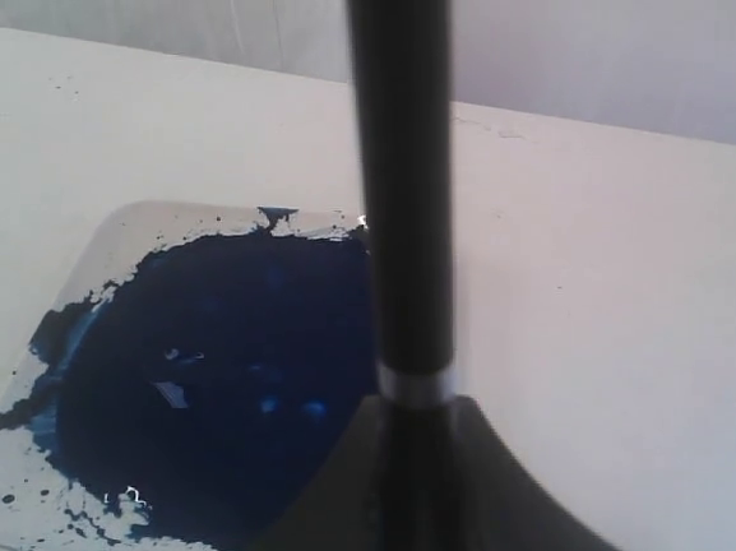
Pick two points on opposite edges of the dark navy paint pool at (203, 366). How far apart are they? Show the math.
Real size ≈ 19.9 cm
Edge pixels: (98, 495), (308, 239)
Size in the image = √((308 − 98)² + (495 − 239)²) = 331 px
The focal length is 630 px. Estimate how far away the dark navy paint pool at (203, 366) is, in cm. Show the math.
Distance = focal length × real size / size in the image = 630 × 19.9 / 331 = 37.9 cm
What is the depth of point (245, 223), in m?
0.450
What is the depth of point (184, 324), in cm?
39.2
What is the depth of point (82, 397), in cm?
35.8
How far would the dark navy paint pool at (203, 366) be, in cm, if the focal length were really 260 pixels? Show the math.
Distance = focal length × real size / size in the image = 260 × 19.9 / 331 = 15.6 cm
